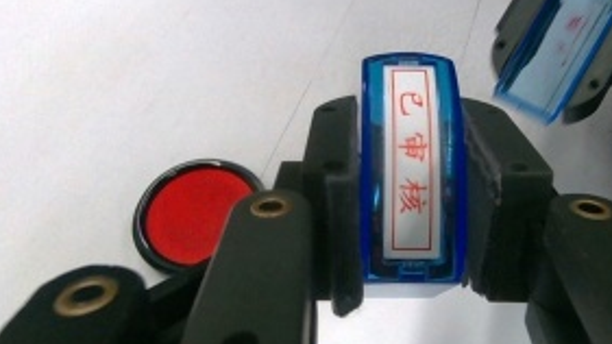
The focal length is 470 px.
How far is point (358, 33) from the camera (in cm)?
34.0
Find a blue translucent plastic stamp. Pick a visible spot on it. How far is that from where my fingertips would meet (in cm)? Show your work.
Where the fingertips would meet: pixel (393, 162), depth: about 10.8 cm
Blue translucent plastic stamp: pixel (412, 164), depth: about 10.1 cm
Forward = object depth - fingertip depth = 10.1 - 10.8 = -0.7 cm
Right of the fingertips: about 0.4 cm
Down from the fingertips: about 0.1 cm
Distance = sqrt(forward^2 + right^2 + down^2) = sqrt((-0.7)^2 + 0.4^2 + 0.1^2) = 0.8 cm
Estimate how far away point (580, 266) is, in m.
0.067
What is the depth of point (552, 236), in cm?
7.8
